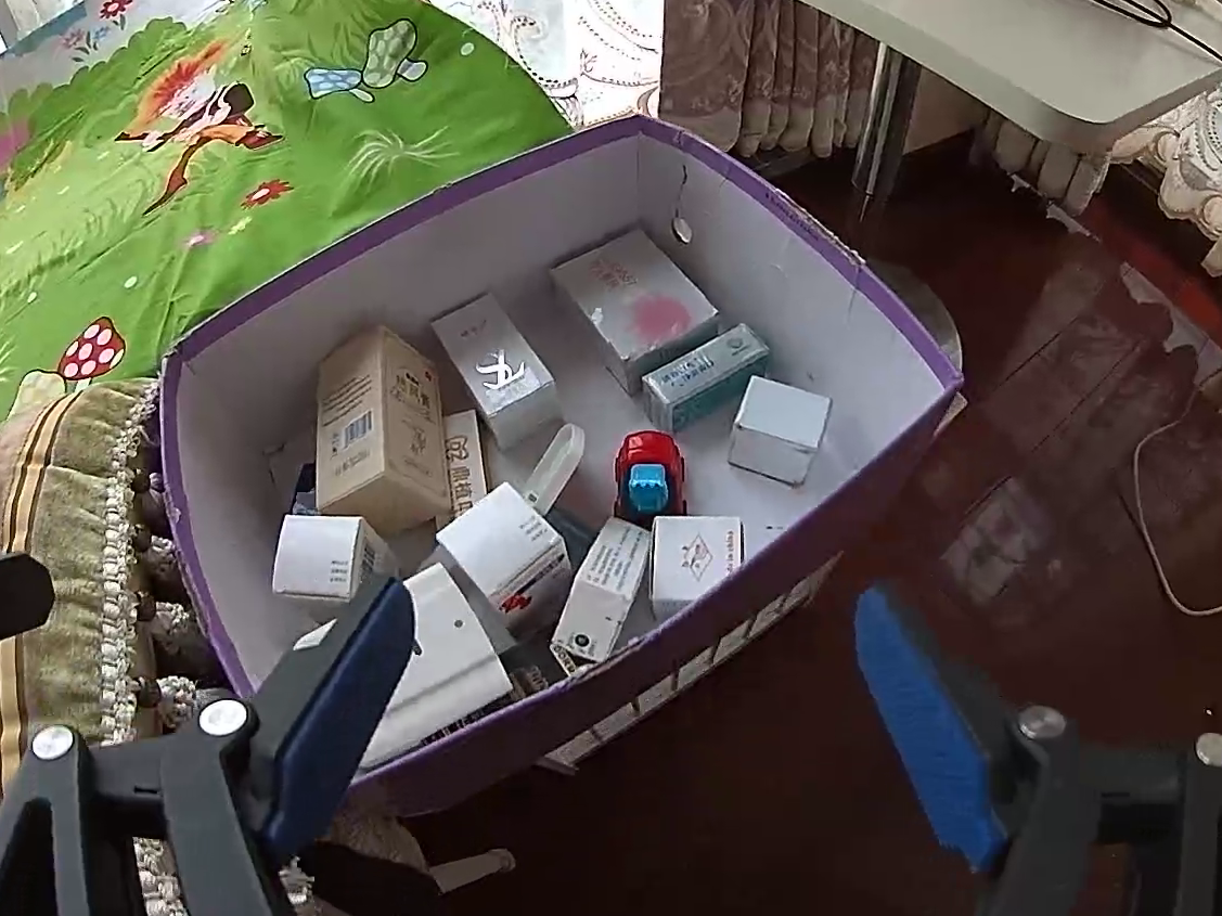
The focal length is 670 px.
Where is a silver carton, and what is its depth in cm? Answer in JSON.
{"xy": [494, 373], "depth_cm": 35.9}
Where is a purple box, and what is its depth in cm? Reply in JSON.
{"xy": [801, 229], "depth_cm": 31.3}
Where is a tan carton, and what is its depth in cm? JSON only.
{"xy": [381, 427], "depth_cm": 30.5}
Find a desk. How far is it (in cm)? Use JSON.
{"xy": [1007, 21], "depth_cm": 28.8}
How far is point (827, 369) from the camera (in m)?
0.345
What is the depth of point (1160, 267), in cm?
116.0
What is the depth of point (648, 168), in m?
0.388
